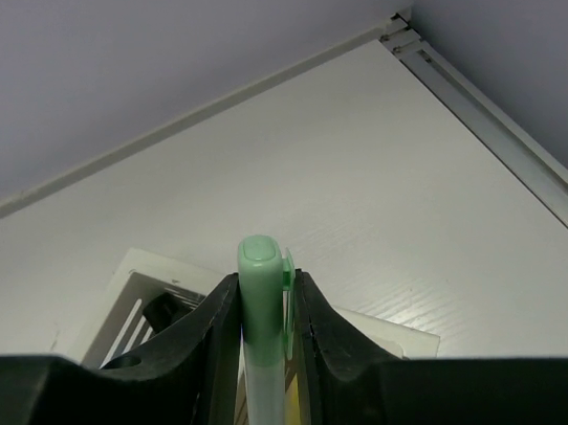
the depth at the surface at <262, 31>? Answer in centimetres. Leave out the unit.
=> 50.0
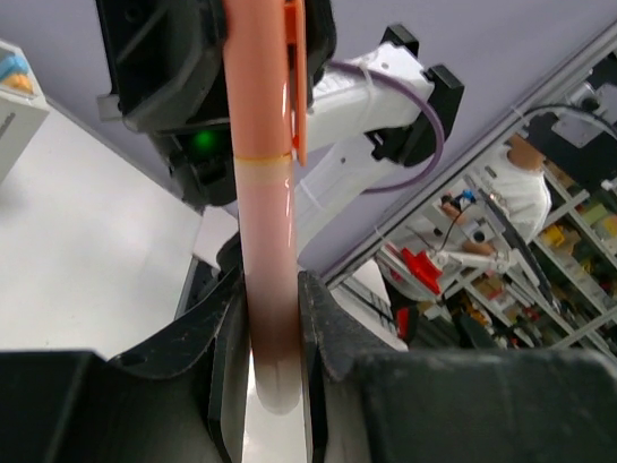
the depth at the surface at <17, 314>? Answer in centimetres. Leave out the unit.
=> 41.8
